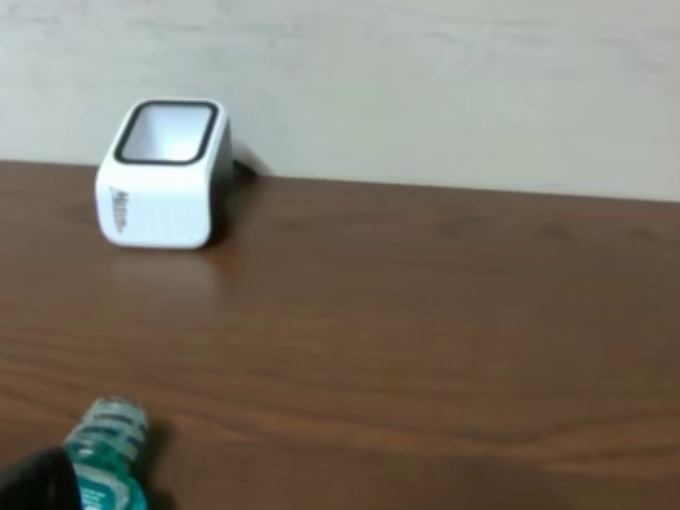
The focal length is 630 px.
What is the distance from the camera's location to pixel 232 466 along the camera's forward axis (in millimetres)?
310

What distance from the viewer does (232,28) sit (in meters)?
0.557

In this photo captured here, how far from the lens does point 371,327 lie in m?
0.410

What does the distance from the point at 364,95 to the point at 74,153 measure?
30.1 cm

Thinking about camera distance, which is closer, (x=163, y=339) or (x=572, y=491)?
(x=572, y=491)

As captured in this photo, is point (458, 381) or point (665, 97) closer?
point (458, 381)

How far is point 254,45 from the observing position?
56.0cm

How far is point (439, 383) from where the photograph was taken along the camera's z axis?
1.185 feet

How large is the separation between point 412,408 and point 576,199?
1.056 ft

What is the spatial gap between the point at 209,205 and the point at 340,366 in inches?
6.78

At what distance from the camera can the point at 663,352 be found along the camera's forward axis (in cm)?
38.1

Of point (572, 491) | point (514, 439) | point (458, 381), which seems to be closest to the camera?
point (572, 491)

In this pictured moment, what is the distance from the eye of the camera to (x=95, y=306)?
43.4 centimetres

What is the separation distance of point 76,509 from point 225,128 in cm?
44.5

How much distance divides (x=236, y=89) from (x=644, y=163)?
0.373 meters

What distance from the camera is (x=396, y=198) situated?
0.578 metres

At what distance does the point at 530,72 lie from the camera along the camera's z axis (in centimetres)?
52.7

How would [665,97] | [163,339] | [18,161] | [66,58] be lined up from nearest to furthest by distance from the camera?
[163,339], [665,97], [66,58], [18,161]

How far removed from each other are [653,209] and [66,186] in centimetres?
54.6

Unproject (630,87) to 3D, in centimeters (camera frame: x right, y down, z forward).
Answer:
(24.6, -14.1, 51.6)

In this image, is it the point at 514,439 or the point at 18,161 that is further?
the point at 18,161

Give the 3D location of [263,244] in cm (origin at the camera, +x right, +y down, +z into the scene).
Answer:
(-5.9, -0.8, 50.5)

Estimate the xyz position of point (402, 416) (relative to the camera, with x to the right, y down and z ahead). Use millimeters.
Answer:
(35, 88, 338)
